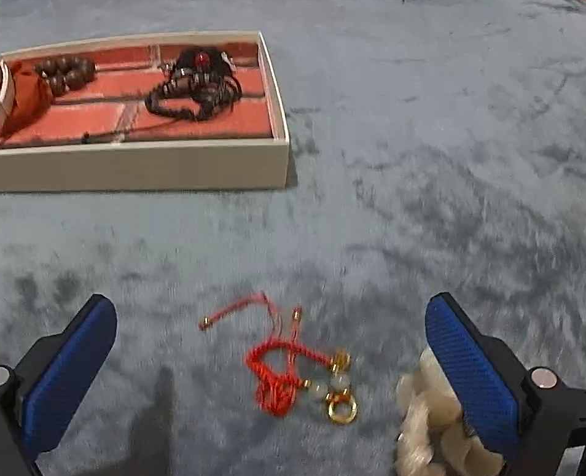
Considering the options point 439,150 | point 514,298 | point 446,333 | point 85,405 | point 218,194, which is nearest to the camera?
point 446,333

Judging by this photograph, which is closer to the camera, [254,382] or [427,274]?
[254,382]

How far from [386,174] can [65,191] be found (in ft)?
0.705

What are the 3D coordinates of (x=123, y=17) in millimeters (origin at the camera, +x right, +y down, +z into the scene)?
(-287, -370, 520)

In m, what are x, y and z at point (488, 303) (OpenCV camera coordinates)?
(0.107, 0.038, 0.187)

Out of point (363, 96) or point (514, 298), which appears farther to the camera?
point (363, 96)

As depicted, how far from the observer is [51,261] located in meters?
0.176

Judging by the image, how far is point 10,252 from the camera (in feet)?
0.569

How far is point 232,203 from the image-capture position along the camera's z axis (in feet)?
0.732

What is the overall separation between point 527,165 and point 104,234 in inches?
12.23

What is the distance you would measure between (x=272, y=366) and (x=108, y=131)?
0.737ft

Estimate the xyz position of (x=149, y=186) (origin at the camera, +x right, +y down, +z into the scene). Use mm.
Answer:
(-88, -30, 220)

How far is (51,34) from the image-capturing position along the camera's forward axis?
18.63 inches

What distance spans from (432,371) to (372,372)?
0.027 m

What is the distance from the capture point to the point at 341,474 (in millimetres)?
130

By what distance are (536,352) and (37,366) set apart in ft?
0.706

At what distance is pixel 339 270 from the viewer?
19.5 cm

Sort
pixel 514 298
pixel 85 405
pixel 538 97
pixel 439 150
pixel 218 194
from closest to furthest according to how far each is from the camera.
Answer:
pixel 85 405, pixel 514 298, pixel 218 194, pixel 439 150, pixel 538 97

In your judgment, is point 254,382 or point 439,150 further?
point 439,150

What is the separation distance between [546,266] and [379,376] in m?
0.136

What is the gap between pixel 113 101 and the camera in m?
0.304

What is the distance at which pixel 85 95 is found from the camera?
31.1 cm

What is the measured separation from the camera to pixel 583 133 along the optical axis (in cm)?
27.2
